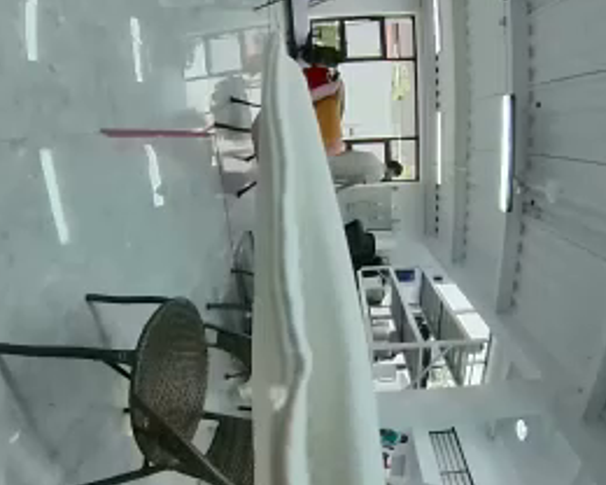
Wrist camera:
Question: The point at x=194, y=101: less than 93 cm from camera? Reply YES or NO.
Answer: NO

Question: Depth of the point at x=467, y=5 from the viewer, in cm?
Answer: Close to 415.7 cm.

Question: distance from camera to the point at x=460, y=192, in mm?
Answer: 4602 mm.

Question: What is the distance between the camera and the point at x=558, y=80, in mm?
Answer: 2521 mm.

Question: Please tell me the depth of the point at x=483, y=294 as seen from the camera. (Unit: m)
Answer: 4.050 m from the camera.

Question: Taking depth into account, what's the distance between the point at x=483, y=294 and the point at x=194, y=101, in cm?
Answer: Close to 384.9 cm.

